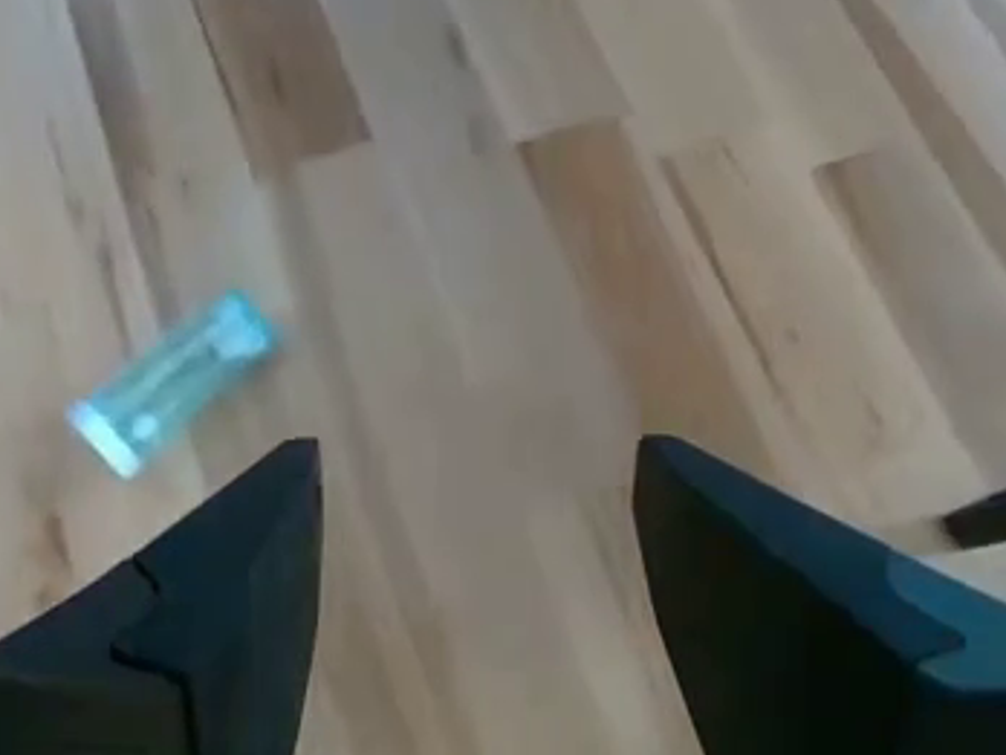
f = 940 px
Question: Is the pale blue-green medicine bottle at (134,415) under 1 cm across?
Answer: No.

Question: answer left or right: which way must the pale blue-green medicine bottle move to be horizontally centred in the image?
Answer: Right.

